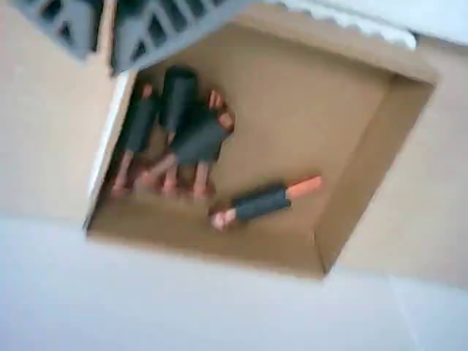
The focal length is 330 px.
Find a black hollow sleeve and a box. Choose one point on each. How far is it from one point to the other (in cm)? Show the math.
Black hollow sleeve: at (267, 200), depth ≈ 31.9 cm
Box: at (300, 128), depth ≈ 30.7 cm
Offset in the image plane ≈ 7.5 cm
Depth offset = 31.9 - 30.7 = 1.2 cm
Straight-line distance = √(offset in the image plane² + depth offset²) = √(7.5² + 1.2²) = 7.6 cm
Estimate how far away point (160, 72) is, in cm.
26.7
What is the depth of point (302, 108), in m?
0.297
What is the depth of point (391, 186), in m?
0.353
